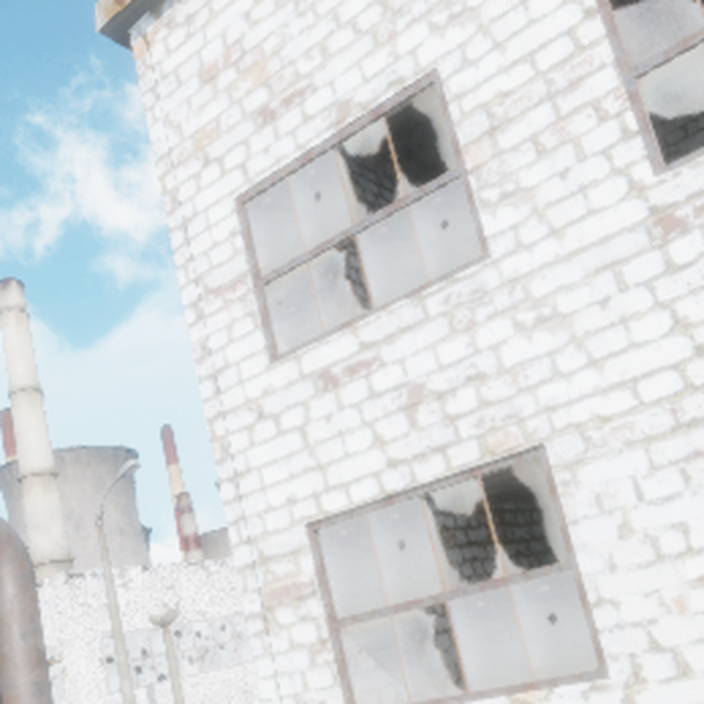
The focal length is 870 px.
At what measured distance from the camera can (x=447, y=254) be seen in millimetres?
17374

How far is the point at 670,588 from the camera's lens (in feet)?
23.1

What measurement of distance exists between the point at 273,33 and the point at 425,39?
7.05 ft

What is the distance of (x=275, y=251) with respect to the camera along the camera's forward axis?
12.5m

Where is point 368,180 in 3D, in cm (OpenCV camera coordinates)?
(28, -292, 1570)

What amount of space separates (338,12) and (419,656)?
8092 mm

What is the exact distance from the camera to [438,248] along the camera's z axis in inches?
675

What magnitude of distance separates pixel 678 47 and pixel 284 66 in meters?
4.47

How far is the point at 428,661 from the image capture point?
38.3 ft

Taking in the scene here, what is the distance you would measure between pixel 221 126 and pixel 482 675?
8551 mm

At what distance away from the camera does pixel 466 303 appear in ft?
28.1

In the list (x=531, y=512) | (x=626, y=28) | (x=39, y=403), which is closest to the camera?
(x=626, y=28)

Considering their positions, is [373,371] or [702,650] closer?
[702,650]

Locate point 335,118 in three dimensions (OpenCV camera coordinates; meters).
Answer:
(-0.18, -2.49, 9.84)

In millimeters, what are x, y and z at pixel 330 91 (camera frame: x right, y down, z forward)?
(-240, -2804, 9942)

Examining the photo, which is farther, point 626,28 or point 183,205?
point 626,28

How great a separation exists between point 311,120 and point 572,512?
17.2 feet

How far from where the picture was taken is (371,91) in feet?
31.5

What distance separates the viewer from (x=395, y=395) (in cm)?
888

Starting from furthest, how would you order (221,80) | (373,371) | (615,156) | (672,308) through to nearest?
1. (221,80)
2. (373,371)
3. (615,156)
4. (672,308)

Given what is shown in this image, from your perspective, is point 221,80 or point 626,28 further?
point 626,28

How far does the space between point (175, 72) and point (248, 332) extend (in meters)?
3.71

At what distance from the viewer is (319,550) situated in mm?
9240
